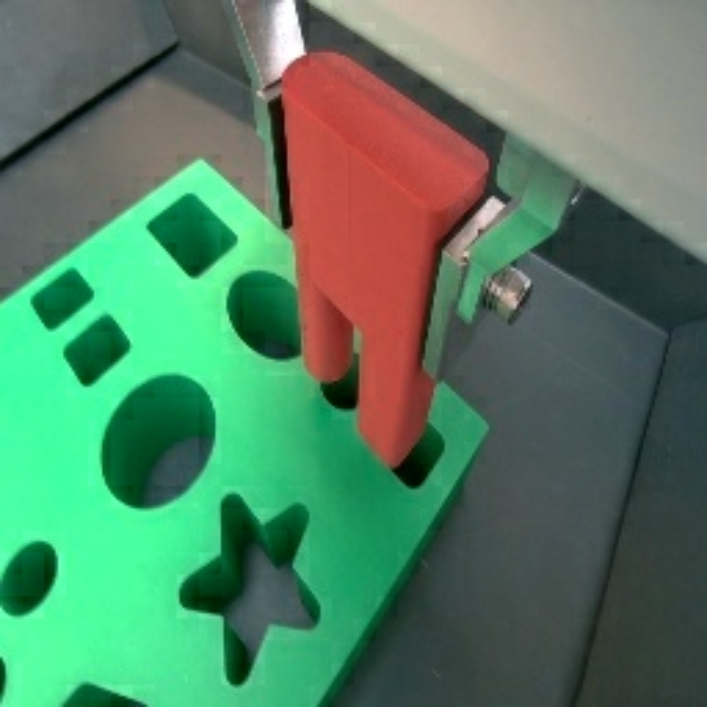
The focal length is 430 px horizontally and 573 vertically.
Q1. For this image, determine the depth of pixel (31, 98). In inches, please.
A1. around 14.8 inches

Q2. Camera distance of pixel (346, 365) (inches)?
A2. around 7.5 inches

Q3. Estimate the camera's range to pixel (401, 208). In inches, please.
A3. around 4.2 inches

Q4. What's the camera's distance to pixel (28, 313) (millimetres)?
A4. around 233 millimetres

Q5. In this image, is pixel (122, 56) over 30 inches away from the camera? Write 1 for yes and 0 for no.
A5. 0

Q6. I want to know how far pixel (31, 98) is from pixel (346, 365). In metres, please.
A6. around 0.376 metres

